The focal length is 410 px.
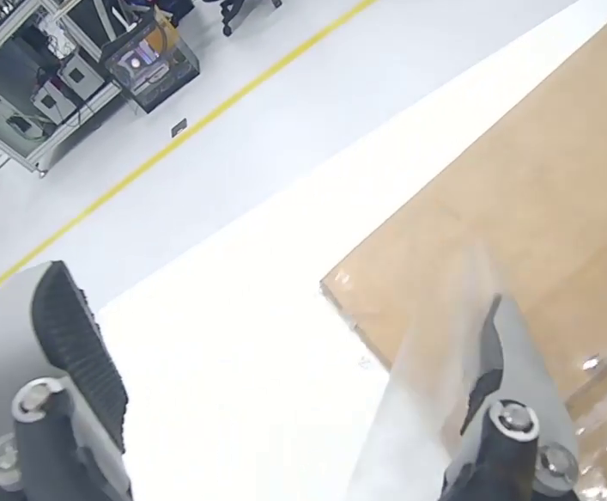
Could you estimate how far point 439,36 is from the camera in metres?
1.660

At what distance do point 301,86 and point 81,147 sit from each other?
6.833ft

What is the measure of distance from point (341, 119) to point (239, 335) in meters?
1.377

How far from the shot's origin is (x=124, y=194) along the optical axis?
227.2 centimetres

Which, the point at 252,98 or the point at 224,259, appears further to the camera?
the point at 252,98

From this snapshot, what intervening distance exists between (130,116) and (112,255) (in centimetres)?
141.3

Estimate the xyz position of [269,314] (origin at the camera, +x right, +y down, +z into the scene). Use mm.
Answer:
(-37, 70, 445)

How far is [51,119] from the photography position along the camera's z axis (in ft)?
10.153

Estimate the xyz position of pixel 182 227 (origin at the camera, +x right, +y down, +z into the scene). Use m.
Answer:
(-0.532, -0.102, 1.791)

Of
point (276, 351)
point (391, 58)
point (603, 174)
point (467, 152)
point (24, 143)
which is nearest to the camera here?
point (603, 174)

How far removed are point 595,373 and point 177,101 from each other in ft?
9.280

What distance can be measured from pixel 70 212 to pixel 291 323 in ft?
8.477

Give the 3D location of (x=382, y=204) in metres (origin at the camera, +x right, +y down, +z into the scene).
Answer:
(0.085, -0.050, 0.452)

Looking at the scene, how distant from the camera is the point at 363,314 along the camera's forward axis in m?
0.198

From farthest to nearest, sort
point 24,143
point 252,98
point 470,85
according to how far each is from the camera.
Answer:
point 24,143, point 252,98, point 470,85

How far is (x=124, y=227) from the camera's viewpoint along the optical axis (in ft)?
6.763

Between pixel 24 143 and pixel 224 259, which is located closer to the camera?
pixel 224 259

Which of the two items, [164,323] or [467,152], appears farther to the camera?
[164,323]

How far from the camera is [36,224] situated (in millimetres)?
2734

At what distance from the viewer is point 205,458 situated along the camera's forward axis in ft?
1.253

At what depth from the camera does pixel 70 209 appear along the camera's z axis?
255.8cm

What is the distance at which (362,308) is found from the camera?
7.85 inches

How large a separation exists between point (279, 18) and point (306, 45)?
1.799 ft
